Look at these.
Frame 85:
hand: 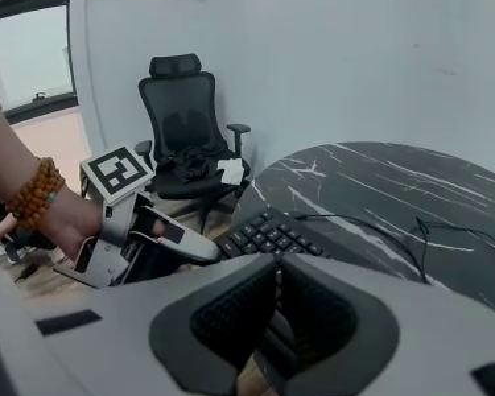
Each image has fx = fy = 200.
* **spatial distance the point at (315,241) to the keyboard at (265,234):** 79 mm
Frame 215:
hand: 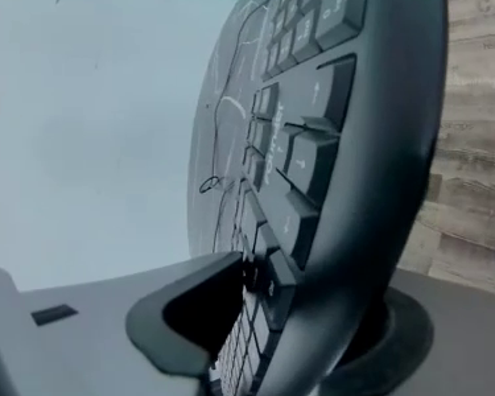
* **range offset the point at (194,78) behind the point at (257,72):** 525 mm
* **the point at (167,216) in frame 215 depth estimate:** 879 mm
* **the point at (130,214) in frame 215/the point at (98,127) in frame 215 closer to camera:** the point at (98,127) in frame 215
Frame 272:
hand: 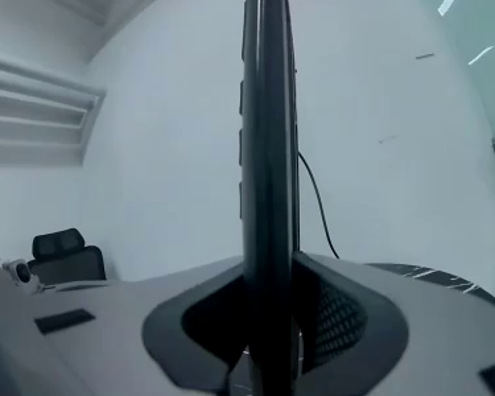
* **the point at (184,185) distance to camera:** 974 mm
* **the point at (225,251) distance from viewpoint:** 930 mm
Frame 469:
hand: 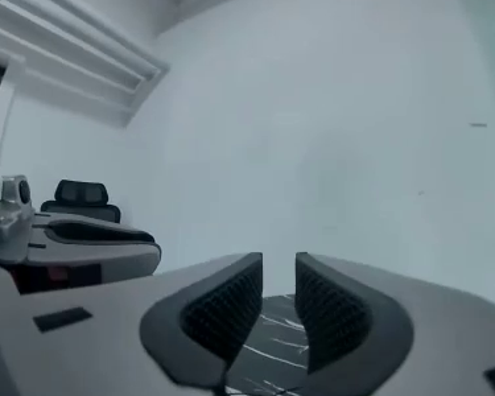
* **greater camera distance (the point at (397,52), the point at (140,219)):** the point at (140,219)
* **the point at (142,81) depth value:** 1469 mm
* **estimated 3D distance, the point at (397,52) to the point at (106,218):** 1945 mm
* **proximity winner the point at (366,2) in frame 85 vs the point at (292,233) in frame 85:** the point at (292,233) in frame 85
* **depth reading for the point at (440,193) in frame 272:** 523 mm
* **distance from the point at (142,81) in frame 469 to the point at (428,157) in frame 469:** 2061 mm
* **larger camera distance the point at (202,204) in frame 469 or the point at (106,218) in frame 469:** the point at (106,218) in frame 469
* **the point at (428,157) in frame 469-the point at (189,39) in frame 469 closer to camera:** the point at (428,157) in frame 469
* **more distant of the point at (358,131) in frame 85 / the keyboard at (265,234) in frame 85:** the point at (358,131) in frame 85
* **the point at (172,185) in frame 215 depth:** 845 mm
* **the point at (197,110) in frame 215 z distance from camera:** 700 mm
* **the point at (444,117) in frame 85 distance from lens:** 436 mm
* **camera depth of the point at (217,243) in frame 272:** 940 mm
